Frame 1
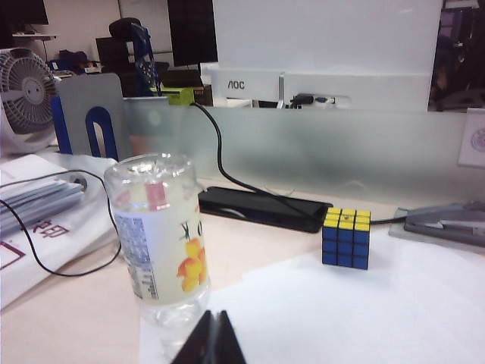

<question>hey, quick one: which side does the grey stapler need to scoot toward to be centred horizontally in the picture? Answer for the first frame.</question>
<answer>left</answer>
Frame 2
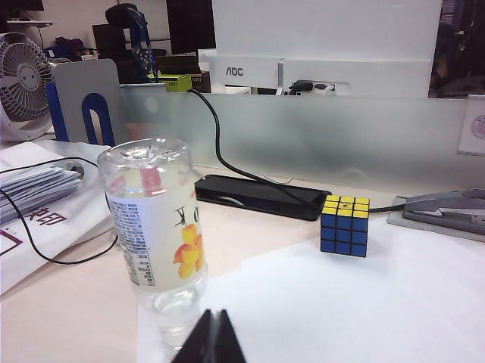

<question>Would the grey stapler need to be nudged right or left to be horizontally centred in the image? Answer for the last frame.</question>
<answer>left</answer>
